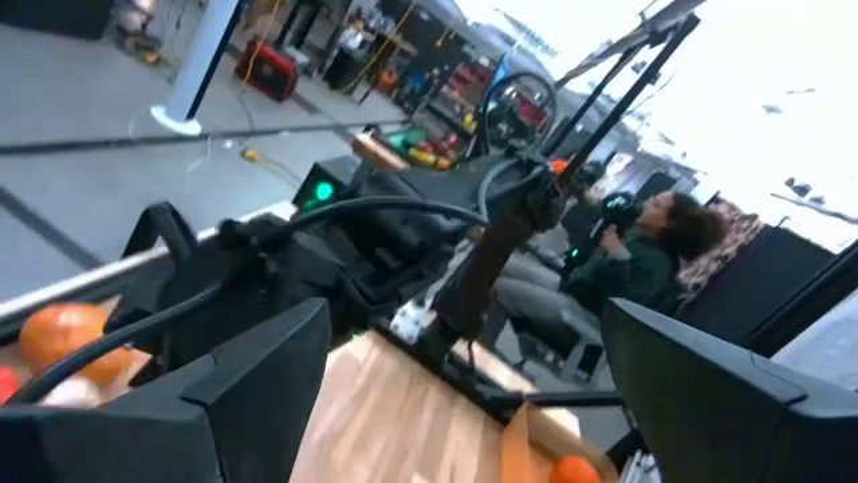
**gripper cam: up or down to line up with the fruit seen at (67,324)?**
Down.

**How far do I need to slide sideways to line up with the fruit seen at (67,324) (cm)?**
Left by 33 centimeters.

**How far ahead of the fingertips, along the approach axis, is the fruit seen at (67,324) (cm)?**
Roughly 24 centimeters.

